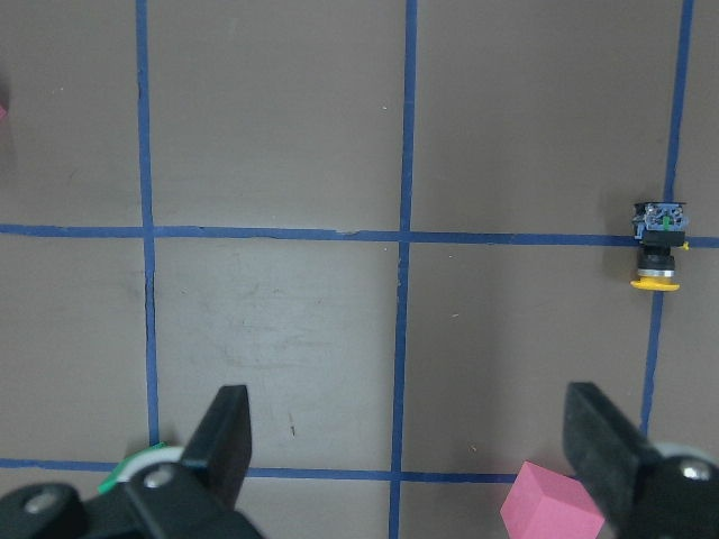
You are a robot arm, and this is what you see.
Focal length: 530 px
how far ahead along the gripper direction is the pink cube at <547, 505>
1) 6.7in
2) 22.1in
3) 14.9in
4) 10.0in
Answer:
4) 10.0in
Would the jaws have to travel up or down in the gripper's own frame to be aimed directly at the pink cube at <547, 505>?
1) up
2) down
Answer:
2) down
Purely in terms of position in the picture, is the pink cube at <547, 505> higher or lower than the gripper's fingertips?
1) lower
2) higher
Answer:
1) lower
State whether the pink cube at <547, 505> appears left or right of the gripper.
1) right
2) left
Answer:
1) right
